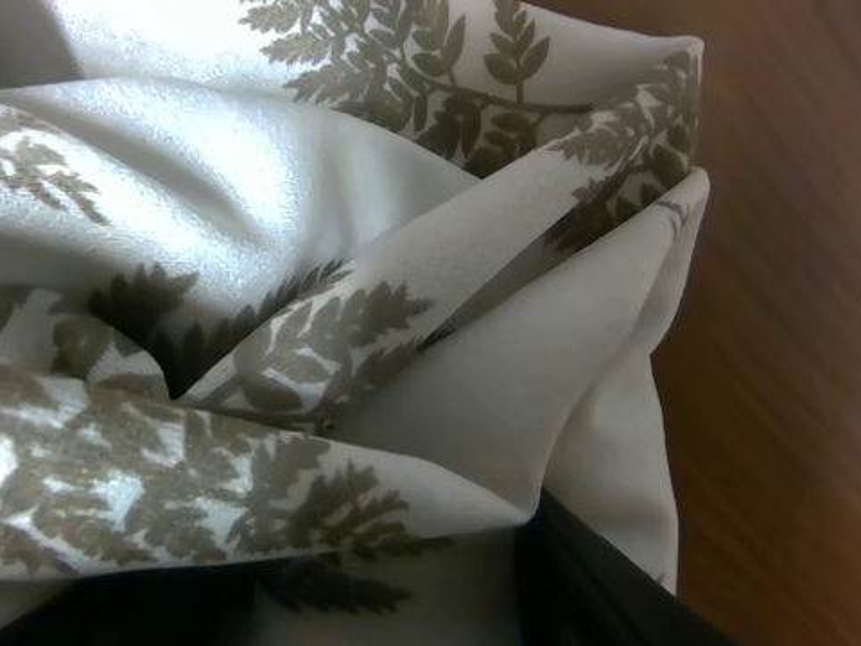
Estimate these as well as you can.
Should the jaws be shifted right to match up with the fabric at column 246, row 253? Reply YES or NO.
NO
